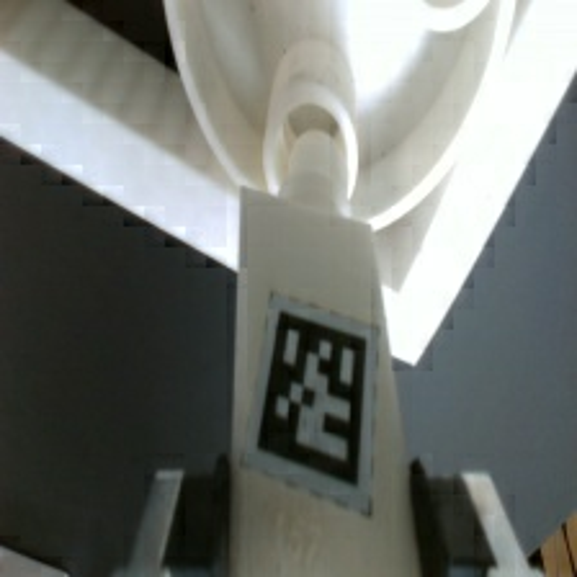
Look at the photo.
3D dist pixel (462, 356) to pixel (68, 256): 20.4 centimetres
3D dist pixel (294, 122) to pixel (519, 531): 23.3 centimetres
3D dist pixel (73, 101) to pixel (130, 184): 2.3 centimetres
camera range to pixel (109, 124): 13.8 centimetres
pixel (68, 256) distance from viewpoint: 20.5 centimetres
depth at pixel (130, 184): 14.7 centimetres
